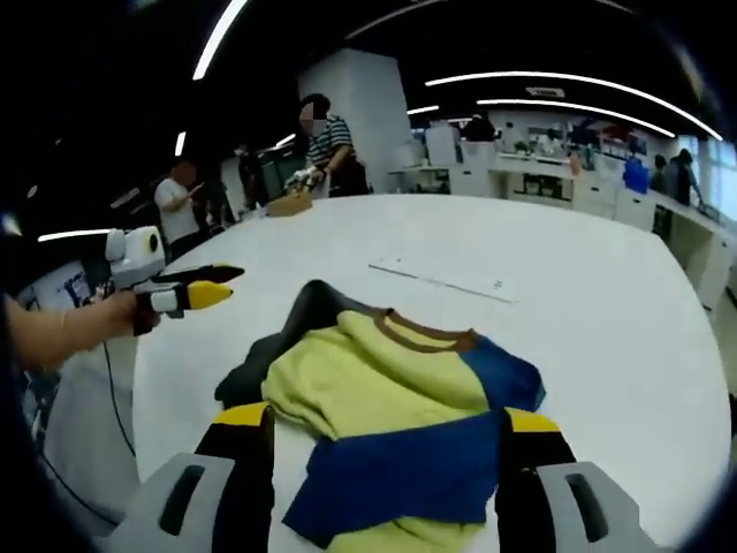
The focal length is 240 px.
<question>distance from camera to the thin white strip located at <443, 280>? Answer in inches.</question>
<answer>15.1 inches</answer>
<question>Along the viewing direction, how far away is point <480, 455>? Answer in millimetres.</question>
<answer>141 millimetres</answer>
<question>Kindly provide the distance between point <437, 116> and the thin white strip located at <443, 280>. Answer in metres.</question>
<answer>5.055 metres</answer>
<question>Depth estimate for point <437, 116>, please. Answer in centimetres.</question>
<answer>383.2 centimetres</answer>
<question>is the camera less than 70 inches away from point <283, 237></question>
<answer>yes</answer>
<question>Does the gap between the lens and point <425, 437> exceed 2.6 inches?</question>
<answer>yes</answer>
